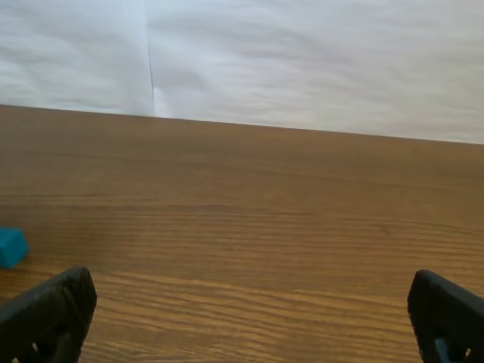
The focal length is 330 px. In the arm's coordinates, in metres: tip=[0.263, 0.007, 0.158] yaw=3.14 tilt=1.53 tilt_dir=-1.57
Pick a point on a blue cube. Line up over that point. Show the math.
Blue cube: at (2, 247)
Where the gripper would land: below the image
Error right in the image: about -0.226 m
Error up in the image: about 0.158 m
Image right, in the arm's axes = (cos(yaw), sin(yaw)) = (cos(3.14), sin(3.14)) = (-1.000, 0.002)
Image up, in the arm's axes = (-sin(yaw), cos(yaw)) = (-0.002, -1.000)
Move = error right * image right + error up * image up = -0.226 * (-1.000, 0.002) + 0.158 * (-0.002, -1.000) = (0.226, -0.158) m
Target = tip + move = (0.263, 0.007) + (0.226, -0.158) = (0.489, -0.151) m
Distance to move = sqrt(0.226^2 + (-0.158)^2) = 0.276 m
Lined up before moving (within 0.02 m)? 0.276 >= 0.02, so no
